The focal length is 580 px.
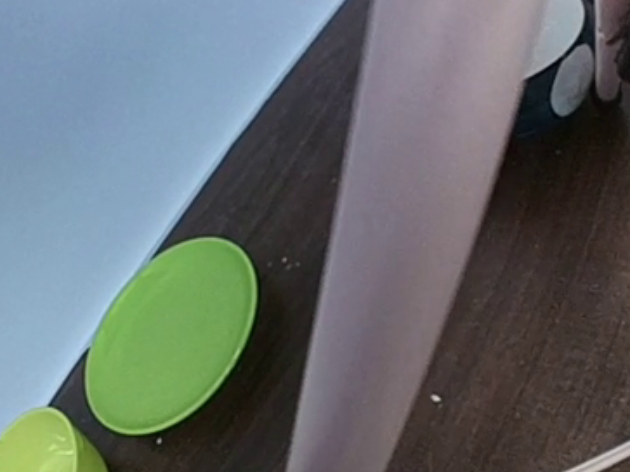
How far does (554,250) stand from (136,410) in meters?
0.270

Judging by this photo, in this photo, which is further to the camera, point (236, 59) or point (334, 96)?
point (236, 59)

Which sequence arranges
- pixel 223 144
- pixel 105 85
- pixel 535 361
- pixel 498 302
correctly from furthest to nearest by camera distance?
pixel 223 144
pixel 105 85
pixel 498 302
pixel 535 361

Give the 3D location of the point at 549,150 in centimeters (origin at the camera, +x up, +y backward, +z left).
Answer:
(5.0, -32.6, -14.0)

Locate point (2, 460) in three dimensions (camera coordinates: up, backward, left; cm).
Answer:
(-15.6, -34.2, 21.2)

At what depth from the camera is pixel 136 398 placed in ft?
1.200

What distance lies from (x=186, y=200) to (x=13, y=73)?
0.638 ft

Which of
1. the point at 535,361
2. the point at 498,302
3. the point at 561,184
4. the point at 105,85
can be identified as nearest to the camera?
the point at 535,361

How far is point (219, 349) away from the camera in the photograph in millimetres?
359

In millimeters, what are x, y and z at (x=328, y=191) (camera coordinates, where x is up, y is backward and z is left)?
(31, -409, -10)

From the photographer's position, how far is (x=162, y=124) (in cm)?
49.9

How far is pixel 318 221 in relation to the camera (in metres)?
0.396

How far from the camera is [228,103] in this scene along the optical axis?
0.544 meters

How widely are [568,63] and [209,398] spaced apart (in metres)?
0.287

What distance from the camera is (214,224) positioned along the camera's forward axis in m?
0.459

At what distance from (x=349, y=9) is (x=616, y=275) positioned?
42.3 cm

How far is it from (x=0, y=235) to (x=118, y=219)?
105 mm

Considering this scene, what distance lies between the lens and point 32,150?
422mm

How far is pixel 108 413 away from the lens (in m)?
0.358

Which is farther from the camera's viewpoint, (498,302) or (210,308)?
(210,308)

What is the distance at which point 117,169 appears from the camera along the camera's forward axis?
0.476m

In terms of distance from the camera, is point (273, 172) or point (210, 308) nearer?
point (210, 308)

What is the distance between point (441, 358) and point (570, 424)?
0.076 m
